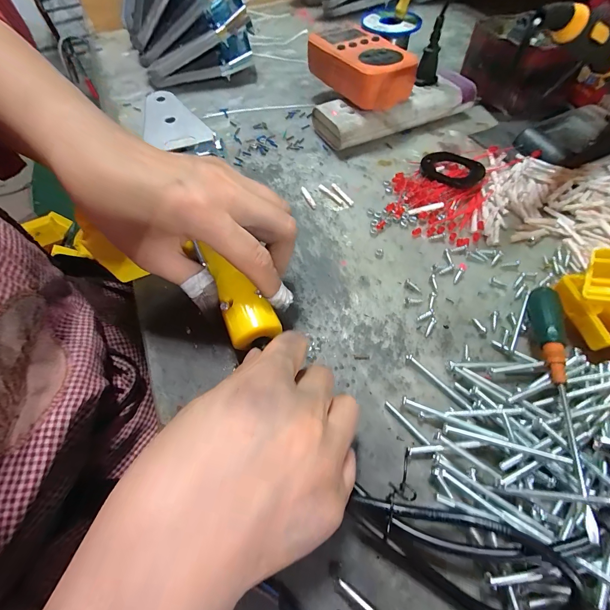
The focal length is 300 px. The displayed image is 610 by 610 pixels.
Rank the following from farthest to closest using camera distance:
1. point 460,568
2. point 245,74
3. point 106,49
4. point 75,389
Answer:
1. point 106,49
2. point 245,74
3. point 75,389
4. point 460,568

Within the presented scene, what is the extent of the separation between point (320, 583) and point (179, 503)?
3.80 inches

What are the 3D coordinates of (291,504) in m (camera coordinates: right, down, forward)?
(-0.005, 0.074, 0.109)

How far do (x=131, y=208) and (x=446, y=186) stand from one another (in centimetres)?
25.7

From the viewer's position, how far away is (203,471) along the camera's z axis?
103 millimetres

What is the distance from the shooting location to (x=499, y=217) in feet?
0.88

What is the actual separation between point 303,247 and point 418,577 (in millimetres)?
221

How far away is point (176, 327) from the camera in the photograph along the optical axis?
0.712 feet

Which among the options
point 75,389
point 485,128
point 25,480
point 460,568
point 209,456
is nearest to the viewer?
point 209,456

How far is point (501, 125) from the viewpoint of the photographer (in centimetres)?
34.0

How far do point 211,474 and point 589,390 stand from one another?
21.1 centimetres

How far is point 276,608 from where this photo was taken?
137 millimetres

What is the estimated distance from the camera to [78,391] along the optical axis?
0.22 m

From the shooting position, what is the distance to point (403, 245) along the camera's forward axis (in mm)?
256

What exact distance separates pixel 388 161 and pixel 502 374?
0.23 meters

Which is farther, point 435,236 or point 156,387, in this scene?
point 435,236

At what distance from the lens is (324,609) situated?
0.451ft

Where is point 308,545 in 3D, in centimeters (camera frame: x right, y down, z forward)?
(0.1, 9.3, 11.4)

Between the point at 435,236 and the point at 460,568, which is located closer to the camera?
the point at 460,568

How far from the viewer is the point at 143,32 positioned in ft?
1.20

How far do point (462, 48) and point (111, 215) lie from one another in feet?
1.78

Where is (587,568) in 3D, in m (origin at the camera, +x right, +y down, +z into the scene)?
(0.120, 0.112, 0.126)

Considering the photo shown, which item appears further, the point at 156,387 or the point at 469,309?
the point at 469,309
